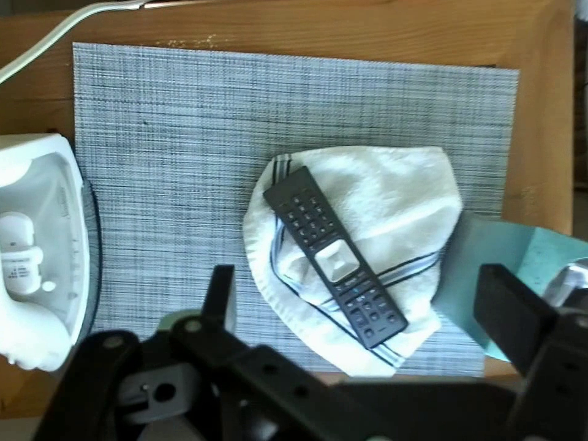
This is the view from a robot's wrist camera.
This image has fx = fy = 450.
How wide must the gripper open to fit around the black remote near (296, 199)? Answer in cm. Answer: About 4.5 centimetres.
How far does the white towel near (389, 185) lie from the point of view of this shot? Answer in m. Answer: About 0.436 metres.
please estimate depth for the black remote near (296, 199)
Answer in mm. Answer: About 430 millimetres.
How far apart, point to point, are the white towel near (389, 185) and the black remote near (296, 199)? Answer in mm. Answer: About 91 millimetres.
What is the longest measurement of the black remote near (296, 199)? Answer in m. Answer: About 0.185 metres.
